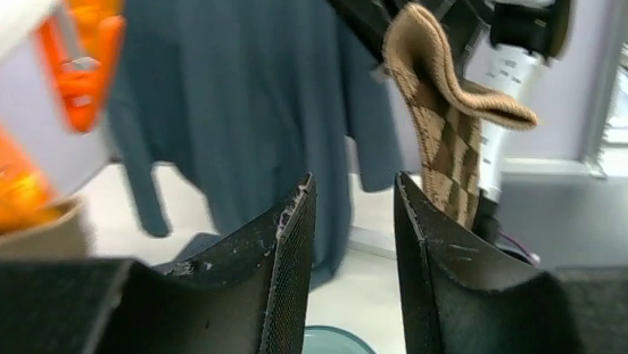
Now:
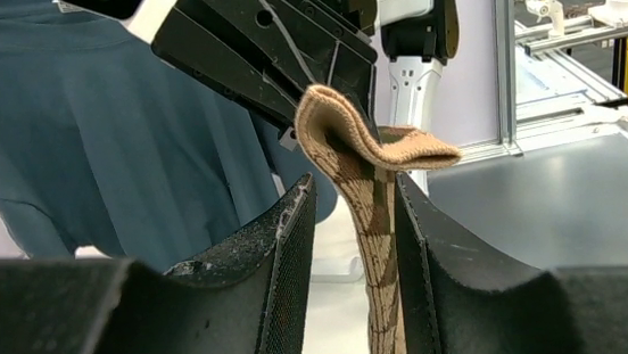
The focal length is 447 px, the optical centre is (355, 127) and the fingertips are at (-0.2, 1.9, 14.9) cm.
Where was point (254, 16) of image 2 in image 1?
out of view
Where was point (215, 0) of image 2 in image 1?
out of view
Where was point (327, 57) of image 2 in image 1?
[441, 1]
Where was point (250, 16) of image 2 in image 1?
out of view
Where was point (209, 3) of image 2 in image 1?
out of view
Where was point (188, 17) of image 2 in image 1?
out of view
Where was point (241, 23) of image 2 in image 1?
out of view
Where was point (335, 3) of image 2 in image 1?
out of view
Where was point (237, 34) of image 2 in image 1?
out of view
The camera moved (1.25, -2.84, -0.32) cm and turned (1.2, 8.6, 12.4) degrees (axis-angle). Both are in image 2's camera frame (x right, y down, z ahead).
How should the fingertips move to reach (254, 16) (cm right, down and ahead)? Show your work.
Match in image 1: out of view, so can't triangulate
Estimated depth ≈ 20.2 cm
Right of the camera = (x - centre x) × depth / focal length = (254 - 355) × 20.2 / 447 = -4.6 cm
Down from the camera = (y - centre y) × depth / focal length = (16 - 127) × 20.2 / 447 = -5.0 cm
From the fingertips = (right, down, depth) - fingertips = (-4.6, -5.0, 20.2) - (-0.2, 1.9, 14.9) = (-4.4, -6.9, 5.3) cm
Between the fingers? no
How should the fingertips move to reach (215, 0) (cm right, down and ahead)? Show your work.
Match in image 1: out of view, so can't triangulate
Estimated depth ≈ 20.4 cm
Right of the camera = (x - centre x) × depth / focal length = (215 - 355) × 20.4 / 447 = -6.4 cm
Down from the camera = (y - centre y) × depth / focal length = (0 - 127) × 20.4 / 447 = -5.8 cm
From the fingertips = (right, down, depth) - fingertips = (-6.4, -5.8, 20.4) - (-0.2, 1.9, 14.9) = (-6.2, -7.7, 5.5) cm
Between the fingers? no
